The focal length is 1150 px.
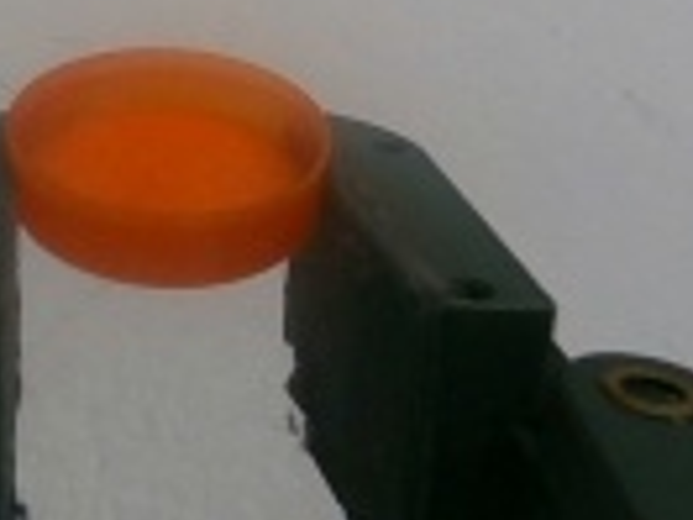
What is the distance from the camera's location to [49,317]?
0.581ft

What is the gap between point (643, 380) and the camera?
0.073 meters

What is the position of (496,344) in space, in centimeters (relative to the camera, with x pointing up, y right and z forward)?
(-0.5, 0.8, 7.3)

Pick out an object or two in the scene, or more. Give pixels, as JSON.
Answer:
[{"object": "flat orange round cap", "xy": [165, 160]}]

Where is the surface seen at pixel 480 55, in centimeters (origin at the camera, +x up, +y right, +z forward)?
(4.2, 2.6, 24.5)

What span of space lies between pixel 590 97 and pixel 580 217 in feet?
0.117

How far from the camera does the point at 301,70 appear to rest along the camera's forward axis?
23.0 centimetres

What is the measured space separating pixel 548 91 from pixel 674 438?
0.589 ft

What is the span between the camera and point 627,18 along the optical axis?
26.4 cm

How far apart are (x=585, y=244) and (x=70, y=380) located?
95 millimetres

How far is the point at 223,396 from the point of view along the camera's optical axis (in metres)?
0.176

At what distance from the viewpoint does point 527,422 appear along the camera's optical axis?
0.247ft

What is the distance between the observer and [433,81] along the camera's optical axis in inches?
9.28

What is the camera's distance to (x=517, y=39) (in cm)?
25.1
